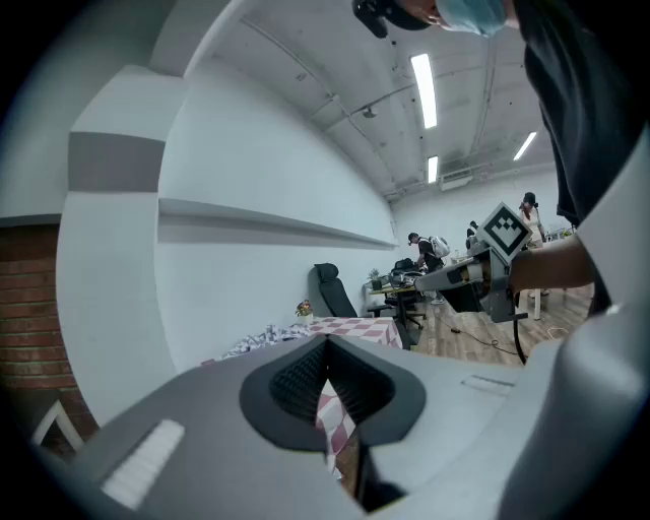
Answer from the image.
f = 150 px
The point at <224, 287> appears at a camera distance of 73.6 centimeters.
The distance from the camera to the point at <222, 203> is 65.3 centimeters.
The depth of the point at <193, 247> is 63.4 centimeters.
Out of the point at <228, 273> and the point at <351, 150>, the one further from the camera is the point at <351, 150>.
